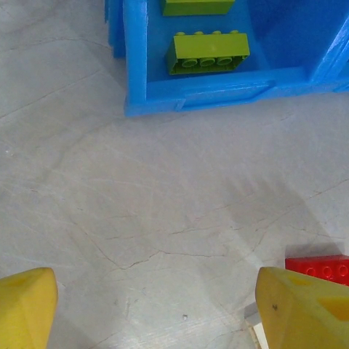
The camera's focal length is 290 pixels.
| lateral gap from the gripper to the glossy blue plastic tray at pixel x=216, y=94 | Right by 4.7 centimetres. |
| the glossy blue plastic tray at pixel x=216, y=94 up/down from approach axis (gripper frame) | Up by 3.3 centimetres. |
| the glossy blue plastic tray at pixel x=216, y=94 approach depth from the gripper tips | 15.2 centimetres. |
